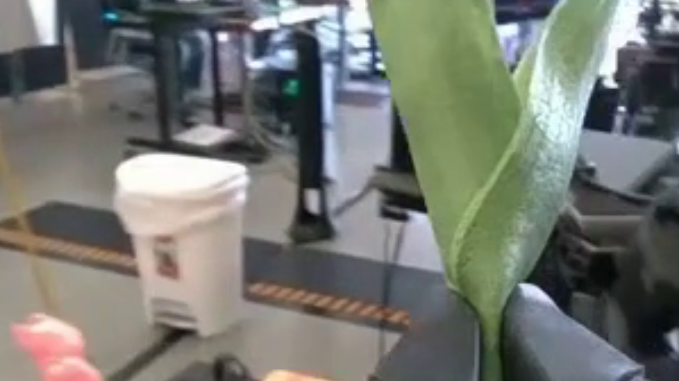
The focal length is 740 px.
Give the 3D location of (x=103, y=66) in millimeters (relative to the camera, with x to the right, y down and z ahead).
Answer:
(-1771, -936, 5804)

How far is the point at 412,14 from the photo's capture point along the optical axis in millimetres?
102

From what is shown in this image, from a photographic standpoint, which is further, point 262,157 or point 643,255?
point 262,157

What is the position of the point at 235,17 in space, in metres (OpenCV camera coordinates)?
(-0.622, -1.058, 4.598)

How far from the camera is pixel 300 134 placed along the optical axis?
3646 mm

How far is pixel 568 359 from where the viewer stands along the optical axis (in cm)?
7.6

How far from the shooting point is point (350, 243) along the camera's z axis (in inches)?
144.19

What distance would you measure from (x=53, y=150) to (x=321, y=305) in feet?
9.238

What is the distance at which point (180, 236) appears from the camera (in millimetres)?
2746

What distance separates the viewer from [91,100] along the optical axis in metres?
5.977

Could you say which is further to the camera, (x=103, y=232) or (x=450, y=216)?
(x=103, y=232)

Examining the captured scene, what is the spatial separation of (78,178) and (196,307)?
6.802 ft

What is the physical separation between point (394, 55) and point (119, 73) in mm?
6039

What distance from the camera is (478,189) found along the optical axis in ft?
0.317

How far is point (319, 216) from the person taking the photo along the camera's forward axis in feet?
12.197

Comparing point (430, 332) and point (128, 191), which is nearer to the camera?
point (430, 332)

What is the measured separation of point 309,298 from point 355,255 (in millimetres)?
464

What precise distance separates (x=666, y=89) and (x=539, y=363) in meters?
3.705

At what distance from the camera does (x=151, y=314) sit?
2995 millimetres

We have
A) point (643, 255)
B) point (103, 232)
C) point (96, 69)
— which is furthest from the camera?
point (96, 69)

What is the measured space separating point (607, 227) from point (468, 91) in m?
0.450

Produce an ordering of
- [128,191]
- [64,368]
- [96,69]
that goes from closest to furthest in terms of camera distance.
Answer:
[64,368] → [128,191] → [96,69]

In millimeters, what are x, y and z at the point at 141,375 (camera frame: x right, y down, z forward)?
(-688, 654, 2660)
